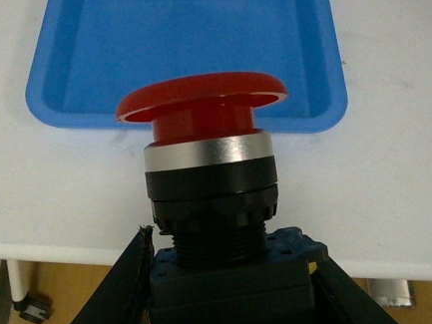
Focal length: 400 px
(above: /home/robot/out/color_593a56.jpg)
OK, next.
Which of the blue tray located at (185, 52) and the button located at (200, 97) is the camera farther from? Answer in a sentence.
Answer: For the blue tray located at (185, 52) versus the button located at (200, 97), the deeper object is the blue tray.
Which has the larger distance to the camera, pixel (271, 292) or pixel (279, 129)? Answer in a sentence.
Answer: Of pixel (271, 292) and pixel (279, 129), the more distant from the viewpoint is pixel (279, 129).
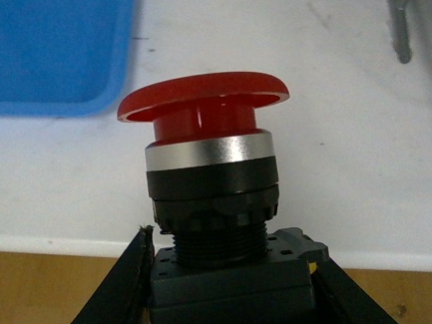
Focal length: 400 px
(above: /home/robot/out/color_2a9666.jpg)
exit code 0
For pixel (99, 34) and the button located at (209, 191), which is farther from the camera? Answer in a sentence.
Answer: Given pixel (99, 34) and the button located at (209, 191), the farther one from the lens is pixel (99, 34).
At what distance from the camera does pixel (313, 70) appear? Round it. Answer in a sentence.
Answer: The scene depth at pixel (313, 70) is 38 cm.
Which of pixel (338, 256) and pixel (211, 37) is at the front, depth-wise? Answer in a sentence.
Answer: Of pixel (211, 37) and pixel (338, 256), the one nearer the lens is pixel (338, 256).
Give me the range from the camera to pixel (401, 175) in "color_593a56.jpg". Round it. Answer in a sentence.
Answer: Seen from the camera, pixel (401, 175) in "color_593a56.jpg" lies at a depth of 34 cm.
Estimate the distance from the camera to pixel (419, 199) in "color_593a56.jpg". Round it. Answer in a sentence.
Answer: Pixel (419, 199) in "color_593a56.jpg" has a depth from the camera of 34 cm.
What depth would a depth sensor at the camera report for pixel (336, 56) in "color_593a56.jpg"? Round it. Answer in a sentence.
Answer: Pixel (336, 56) in "color_593a56.jpg" sits 35 cm from the camera.
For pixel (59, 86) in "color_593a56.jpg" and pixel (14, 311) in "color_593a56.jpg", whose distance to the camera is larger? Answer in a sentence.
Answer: As for pixel (59, 86) in "color_593a56.jpg" and pixel (14, 311) in "color_593a56.jpg", the farther away is pixel (14, 311) in "color_593a56.jpg".
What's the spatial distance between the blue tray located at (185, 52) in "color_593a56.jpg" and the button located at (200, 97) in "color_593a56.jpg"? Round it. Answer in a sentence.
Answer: From the blue tray located at (185, 52) in "color_593a56.jpg" to the button located at (200, 97) in "color_593a56.jpg" it is 32 cm.
